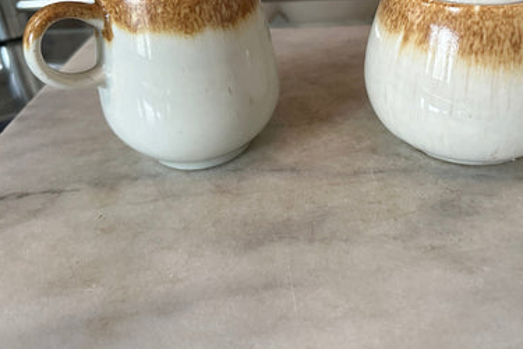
(1) What's the as-the-crow-flies distance from the pitcher foot base at (205,162) to the sugar bowl at (477,55)? (Unit: millimeters) Return JSON.
Solution: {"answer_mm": 149}
(2) Depth reading at the sugar bowl at (477,55)? (Unit: millimeters) Return JSON.
Solution: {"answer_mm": 360}
